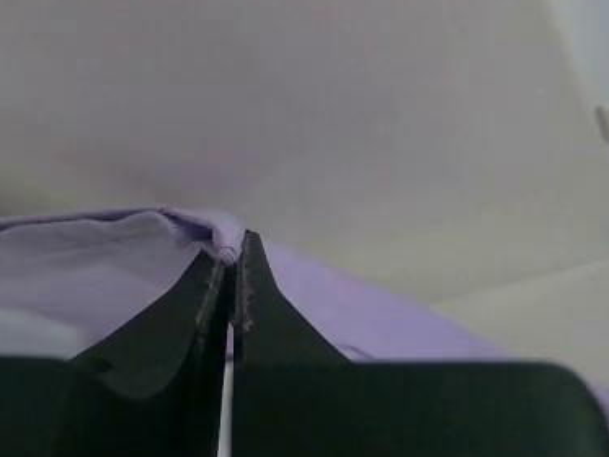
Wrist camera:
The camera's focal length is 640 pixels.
Tell which is farther away: the point at (x=413, y=38) or the point at (x=56, y=413). Use a full sentence. Answer: From the camera's viewpoint, the farther of the point at (x=413, y=38) and the point at (x=56, y=413) is the point at (x=413, y=38).
So which is further, the point at (x=15, y=165) or the point at (x=167, y=51)? Use a full sentence. Answer: Between the point at (x=15, y=165) and the point at (x=167, y=51), the one lying at greater depth is the point at (x=15, y=165).
Which is further off, the point at (x=159, y=304) or the point at (x=338, y=48)? Use a full sentence. Answer: Between the point at (x=338, y=48) and the point at (x=159, y=304), the one that lies farther from the camera is the point at (x=338, y=48).
What's the camera's distance to the point at (x=168, y=320)? Use a full sentence. Answer: Looking through the camera, the point at (x=168, y=320) is about 93 millimeters away.
How far are the point at (x=159, y=304) and the point at (x=56, y=413) from each other? Use a full sentence. Answer: The point at (x=159, y=304) and the point at (x=56, y=413) sit about 68 millimeters from each other.
